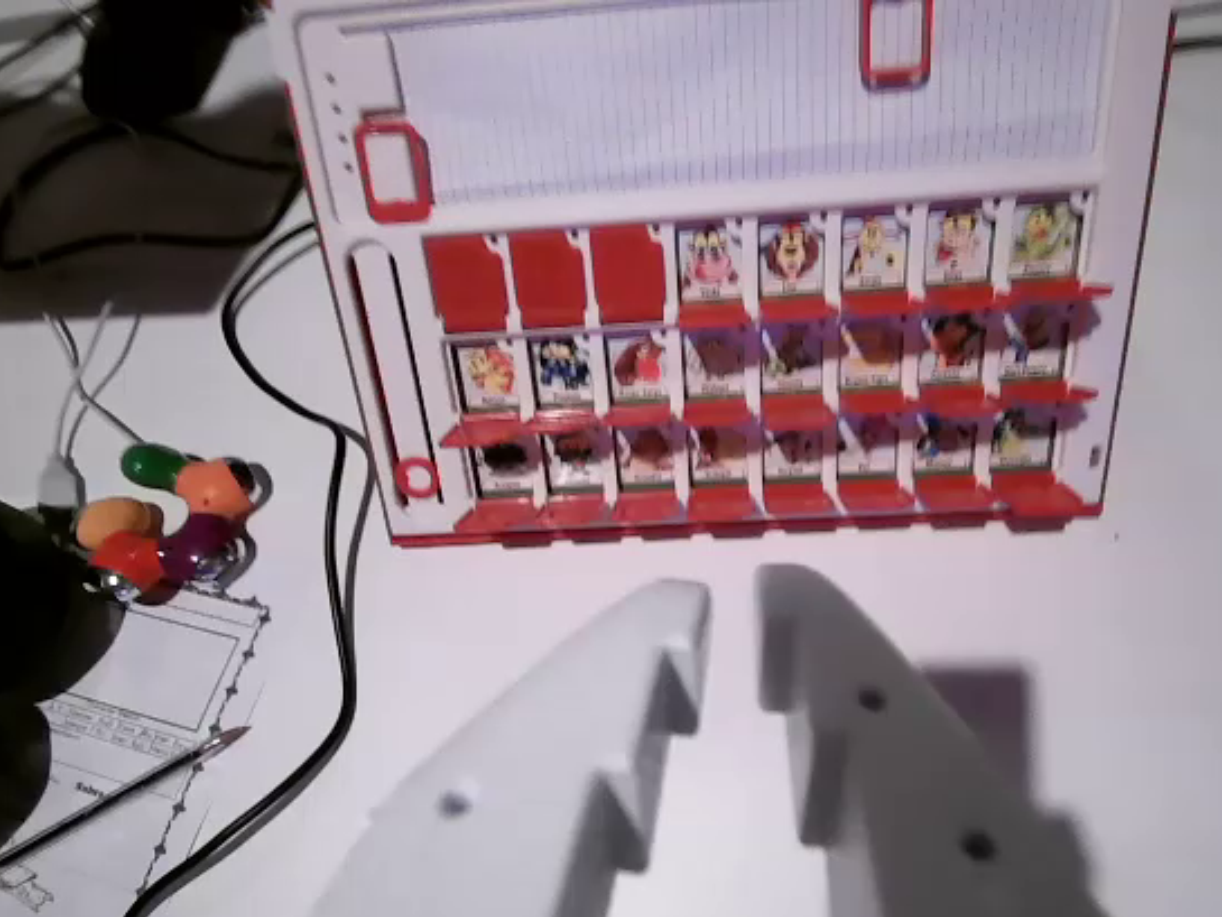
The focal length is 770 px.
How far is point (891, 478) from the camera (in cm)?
32.5
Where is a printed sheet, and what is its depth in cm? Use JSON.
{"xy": [144, 682], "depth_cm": 34.0}
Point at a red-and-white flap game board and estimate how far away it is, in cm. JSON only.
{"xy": [371, 359], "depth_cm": 31.5}
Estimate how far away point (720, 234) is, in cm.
29.4
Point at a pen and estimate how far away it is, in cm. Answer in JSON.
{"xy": [102, 797], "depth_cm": 32.2}
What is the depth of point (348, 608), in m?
0.345
